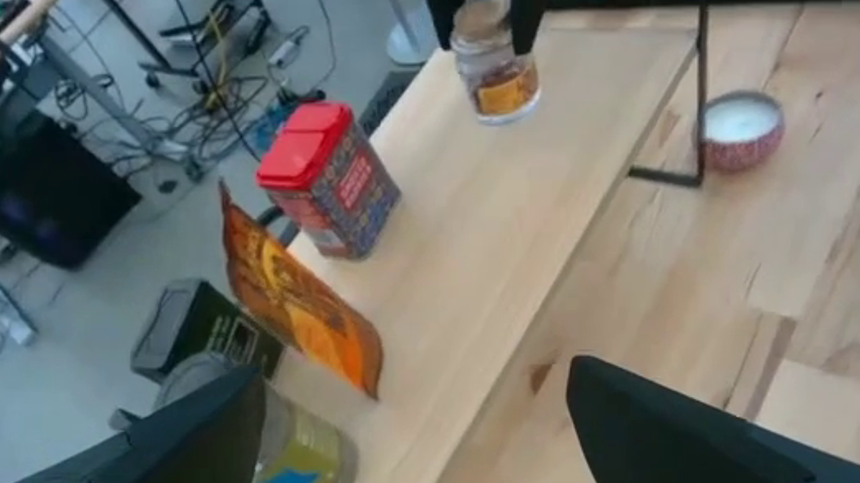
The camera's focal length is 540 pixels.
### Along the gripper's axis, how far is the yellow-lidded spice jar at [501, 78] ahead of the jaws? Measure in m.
approx. 0.206 meters

